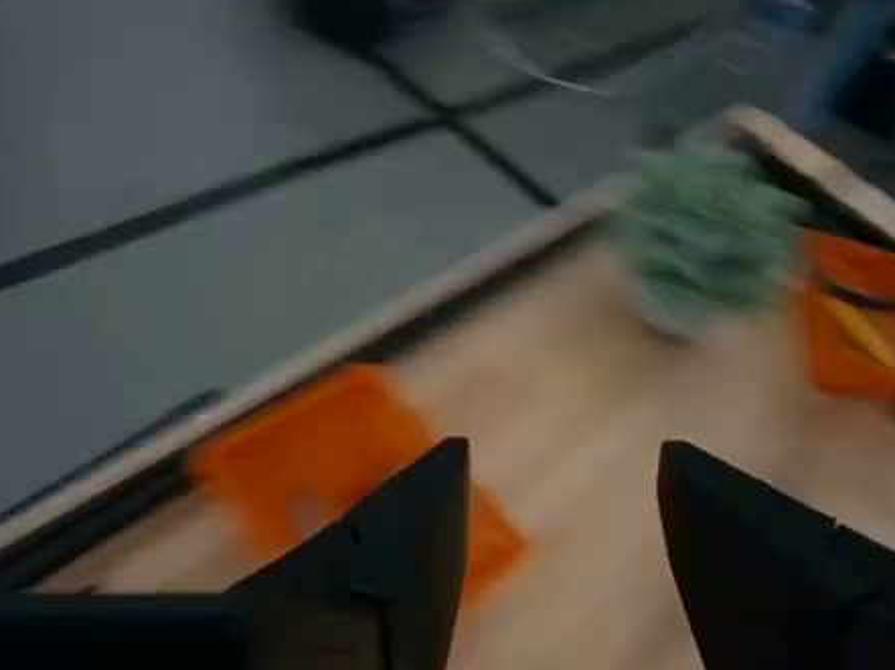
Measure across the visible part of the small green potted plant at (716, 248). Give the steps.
Actual size ≈ 13.8 cm
Edge pixels: (686, 140), (734, 312)
Size in the image = √((734 - 686)² + (312 - 140)²) = 179 px
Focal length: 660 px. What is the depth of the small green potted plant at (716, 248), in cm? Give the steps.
Depth = focal length × actual size / size in the image = 660 × 13.8 / 179 = 50.9 cm
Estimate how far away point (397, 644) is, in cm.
6.3
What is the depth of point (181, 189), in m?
1.619
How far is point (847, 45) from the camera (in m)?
2.221
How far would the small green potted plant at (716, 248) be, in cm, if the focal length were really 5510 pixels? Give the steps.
Depth = focal length × actual size / size in the image = 5510 × 13.8 / 179 = 424.8 cm
